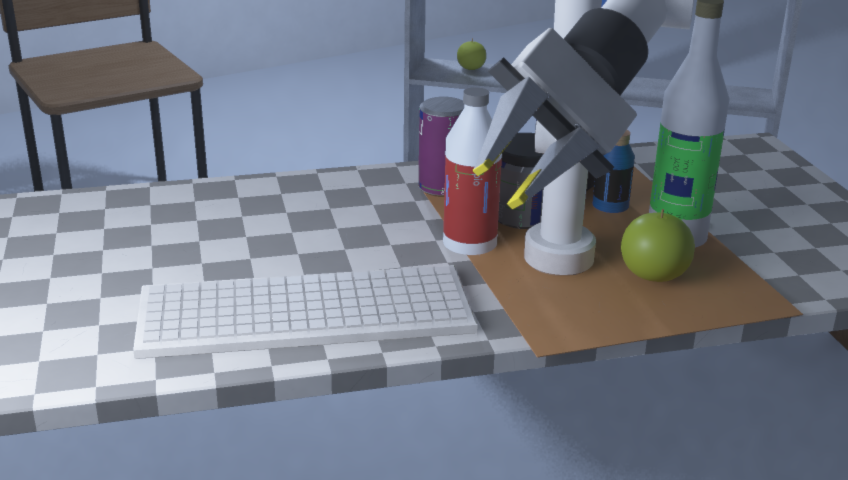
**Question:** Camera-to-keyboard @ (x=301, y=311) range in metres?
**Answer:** The keyboard @ (x=301, y=311) sits about 1.15 meters away.

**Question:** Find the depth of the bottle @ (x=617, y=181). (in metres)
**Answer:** 1.39 meters, roughly.

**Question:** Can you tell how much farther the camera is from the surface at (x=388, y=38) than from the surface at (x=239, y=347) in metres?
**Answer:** Looks like 3.56 meters.

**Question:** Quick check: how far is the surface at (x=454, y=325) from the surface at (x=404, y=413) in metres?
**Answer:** Around 1.27 meters, point to point.

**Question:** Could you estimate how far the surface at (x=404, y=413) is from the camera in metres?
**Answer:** Looks like 2.37 meters.

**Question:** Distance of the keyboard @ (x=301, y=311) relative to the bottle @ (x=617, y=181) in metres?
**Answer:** ~0.48 meters

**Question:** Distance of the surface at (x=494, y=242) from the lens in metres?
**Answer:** Its depth is about 1.31 meters.

